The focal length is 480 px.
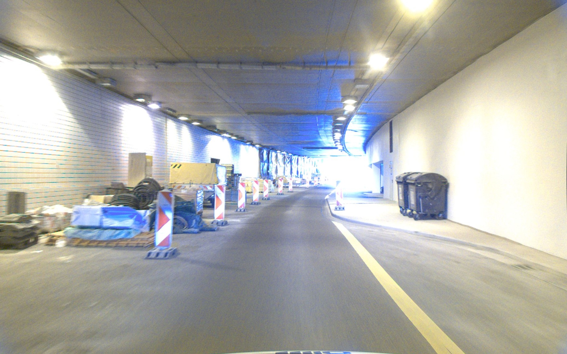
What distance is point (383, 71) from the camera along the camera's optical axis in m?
13.2

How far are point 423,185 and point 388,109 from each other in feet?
25.2

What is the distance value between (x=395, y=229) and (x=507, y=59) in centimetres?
530

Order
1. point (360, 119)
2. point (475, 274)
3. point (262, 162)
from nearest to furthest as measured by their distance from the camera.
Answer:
point (475, 274)
point (360, 119)
point (262, 162)

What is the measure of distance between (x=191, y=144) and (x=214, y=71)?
14.9 metres

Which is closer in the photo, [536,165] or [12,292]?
[12,292]

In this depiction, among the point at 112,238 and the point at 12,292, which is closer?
the point at 12,292

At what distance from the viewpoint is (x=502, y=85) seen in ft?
36.5

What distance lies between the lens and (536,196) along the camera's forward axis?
960 cm

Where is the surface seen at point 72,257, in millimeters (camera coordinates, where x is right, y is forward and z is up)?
(-3975, 8790, -1457)

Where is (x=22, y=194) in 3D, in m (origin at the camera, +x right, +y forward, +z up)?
(-6.10, 10.94, -0.44)

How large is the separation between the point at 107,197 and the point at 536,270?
1211 cm

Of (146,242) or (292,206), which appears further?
(292,206)

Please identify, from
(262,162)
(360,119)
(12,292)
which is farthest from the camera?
(262,162)

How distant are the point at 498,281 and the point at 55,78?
12.5 meters

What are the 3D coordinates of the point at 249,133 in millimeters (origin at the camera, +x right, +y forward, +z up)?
(-2979, 36517, 2945)

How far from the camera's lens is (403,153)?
22.7m

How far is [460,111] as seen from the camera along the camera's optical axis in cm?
1415

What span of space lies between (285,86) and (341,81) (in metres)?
2.02

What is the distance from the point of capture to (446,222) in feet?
47.4

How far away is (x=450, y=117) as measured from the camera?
1500 cm

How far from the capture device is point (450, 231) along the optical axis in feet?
40.6

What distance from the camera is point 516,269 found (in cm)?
800
